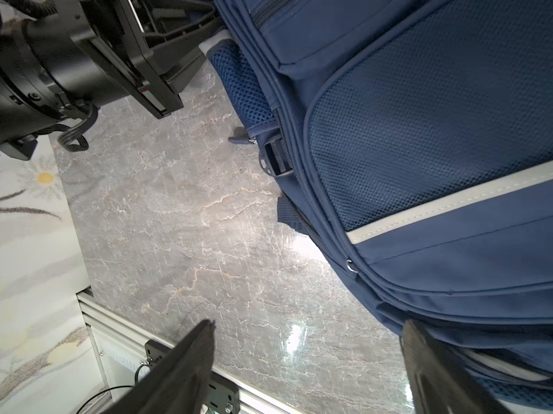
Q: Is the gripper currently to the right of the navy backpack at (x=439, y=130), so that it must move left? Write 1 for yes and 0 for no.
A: 0
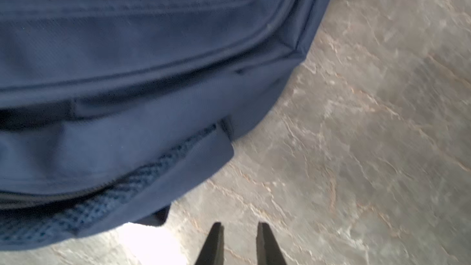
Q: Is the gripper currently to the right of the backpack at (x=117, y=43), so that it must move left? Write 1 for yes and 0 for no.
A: 1
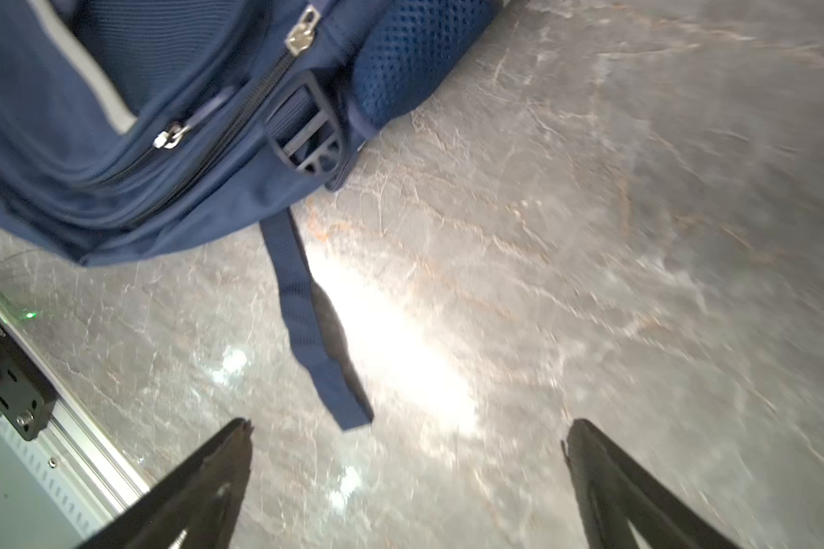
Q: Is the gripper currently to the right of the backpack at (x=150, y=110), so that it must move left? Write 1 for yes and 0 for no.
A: 1
